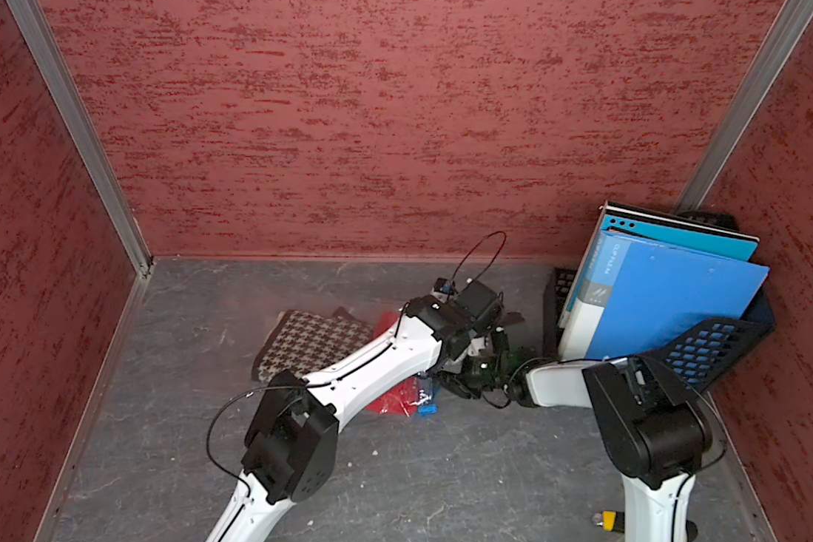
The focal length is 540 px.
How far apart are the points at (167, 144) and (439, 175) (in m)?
0.533
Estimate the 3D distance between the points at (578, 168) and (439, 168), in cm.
27.7
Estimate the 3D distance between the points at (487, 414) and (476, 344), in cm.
13.1
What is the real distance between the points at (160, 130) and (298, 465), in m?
0.746
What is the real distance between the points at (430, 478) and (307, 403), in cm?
39.9
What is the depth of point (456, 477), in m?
0.912
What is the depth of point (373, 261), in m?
1.242
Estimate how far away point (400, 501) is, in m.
0.886
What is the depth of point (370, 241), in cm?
121.7
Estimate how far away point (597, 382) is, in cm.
59.2
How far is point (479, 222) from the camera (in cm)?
116.8
